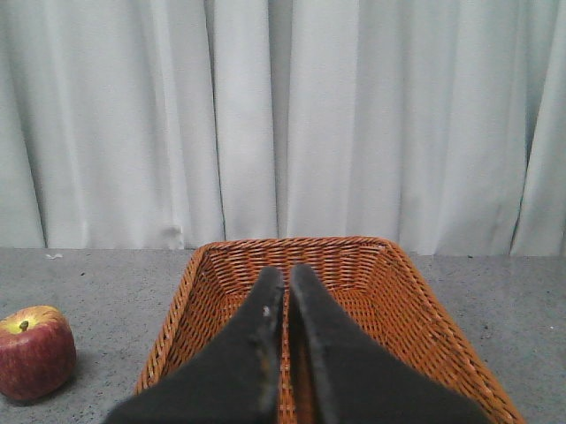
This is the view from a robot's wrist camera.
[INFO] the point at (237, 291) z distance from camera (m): 0.52
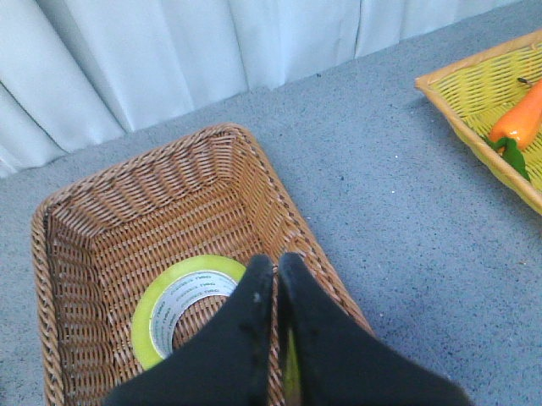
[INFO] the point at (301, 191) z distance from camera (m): 0.48
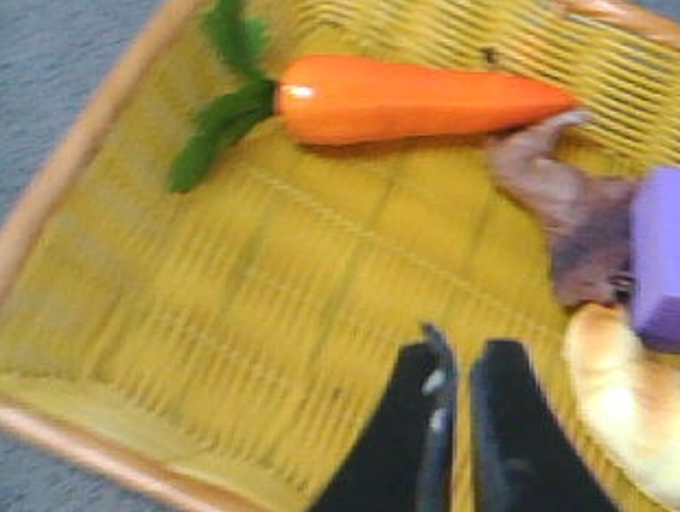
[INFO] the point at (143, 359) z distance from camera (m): 0.44
